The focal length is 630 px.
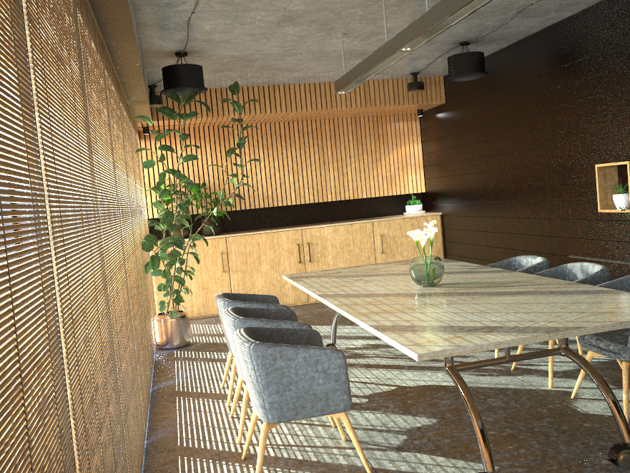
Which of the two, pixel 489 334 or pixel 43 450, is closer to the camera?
pixel 43 450

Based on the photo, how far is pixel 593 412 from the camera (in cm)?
466

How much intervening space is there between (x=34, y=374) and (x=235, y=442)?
3409 millimetres

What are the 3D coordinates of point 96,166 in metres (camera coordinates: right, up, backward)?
(-1.19, 0.38, -3.46)

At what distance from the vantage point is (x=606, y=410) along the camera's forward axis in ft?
15.3

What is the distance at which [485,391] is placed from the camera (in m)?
5.34

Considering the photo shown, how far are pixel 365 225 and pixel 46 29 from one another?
8555 mm

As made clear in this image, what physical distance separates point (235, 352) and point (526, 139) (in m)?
5.13

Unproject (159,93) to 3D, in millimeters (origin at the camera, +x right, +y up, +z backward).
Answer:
(-2267, 2090, -9258)

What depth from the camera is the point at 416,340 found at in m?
3.50

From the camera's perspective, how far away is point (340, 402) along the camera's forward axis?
393cm

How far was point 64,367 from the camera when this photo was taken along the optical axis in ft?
6.55

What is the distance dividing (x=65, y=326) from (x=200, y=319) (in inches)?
317

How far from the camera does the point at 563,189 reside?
293 inches

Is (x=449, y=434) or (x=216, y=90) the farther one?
(x=216, y=90)

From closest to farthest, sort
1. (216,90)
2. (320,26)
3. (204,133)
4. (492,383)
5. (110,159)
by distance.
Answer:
(110,159)
(492,383)
(320,26)
(216,90)
(204,133)

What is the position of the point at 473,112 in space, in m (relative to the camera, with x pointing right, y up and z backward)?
(2.36, 1.84, -9.39)

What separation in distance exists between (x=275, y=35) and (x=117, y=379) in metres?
4.44

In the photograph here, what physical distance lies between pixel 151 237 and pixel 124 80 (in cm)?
183

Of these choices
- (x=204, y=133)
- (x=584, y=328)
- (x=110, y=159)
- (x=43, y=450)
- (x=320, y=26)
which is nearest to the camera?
(x=43, y=450)

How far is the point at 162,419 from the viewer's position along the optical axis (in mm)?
5412

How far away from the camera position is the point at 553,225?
7.74 metres

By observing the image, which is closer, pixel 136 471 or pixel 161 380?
pixel 136 471
